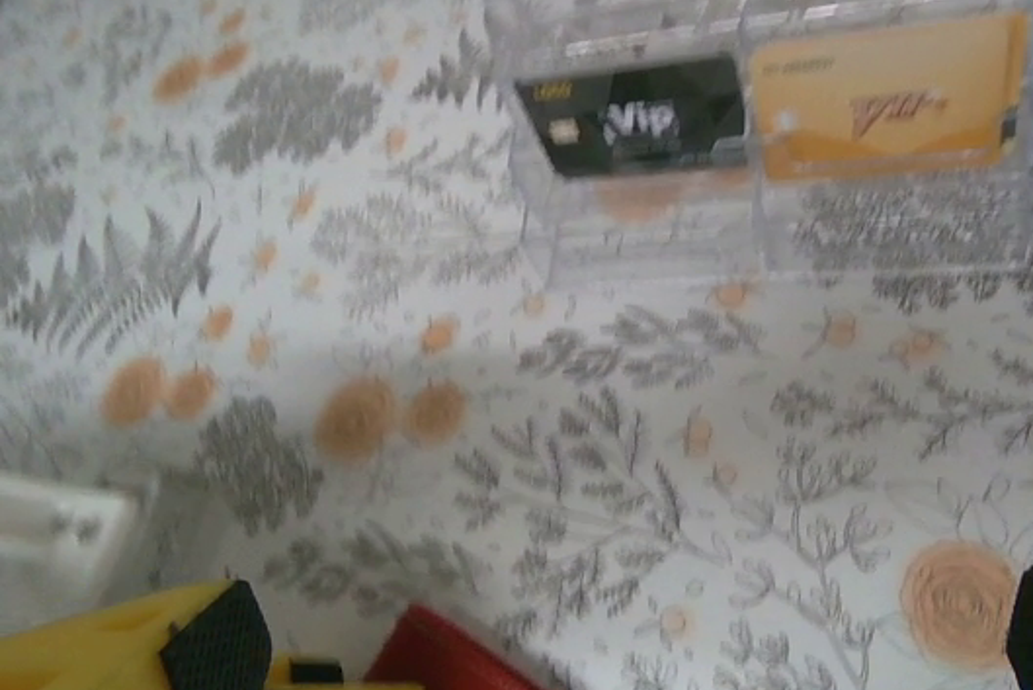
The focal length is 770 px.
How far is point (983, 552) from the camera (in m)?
0.25
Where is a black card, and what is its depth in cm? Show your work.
Position in the image: (645, 120)
Edges: (540, 135), (743, 108)
Size in the image = √((743 - 540)² + (135 - 108)²) = 205 px
True size ≈ 8.5 cm
Distance = focal length × true size / size in the image = 770 × 8.5 / 205 = 31.9 cm
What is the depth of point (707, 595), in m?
0.27
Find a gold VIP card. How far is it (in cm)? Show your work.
Position in the image: (883, 100)
Edges: (756, 114), (1021, 88)
Size in the image = √((1021 - 756)² + (114 - 88)²) = 266 px
True size ≈ 9.0 cm
Distance = focal length × true size / size in the image = 770 × 9.0 / 266 = 26.1 cm
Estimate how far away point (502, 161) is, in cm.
39.1
